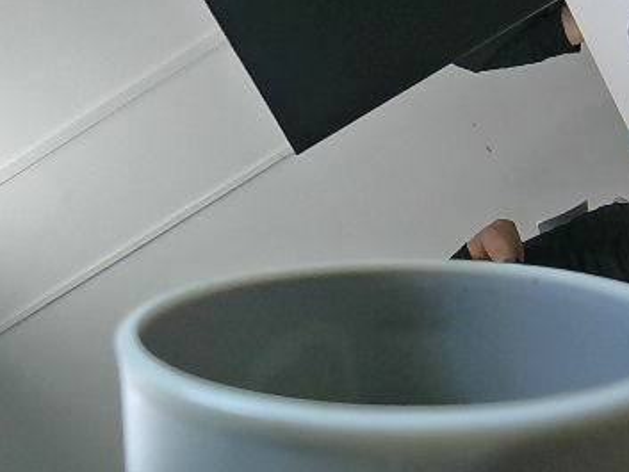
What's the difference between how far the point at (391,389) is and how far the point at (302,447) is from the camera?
about 0.066 metres
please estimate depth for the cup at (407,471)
about 0.093 metres
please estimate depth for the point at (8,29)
about 2.627 metres
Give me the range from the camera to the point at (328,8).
about 0.709 metres
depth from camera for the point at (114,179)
about 2.786 metres
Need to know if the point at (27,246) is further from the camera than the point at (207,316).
yes
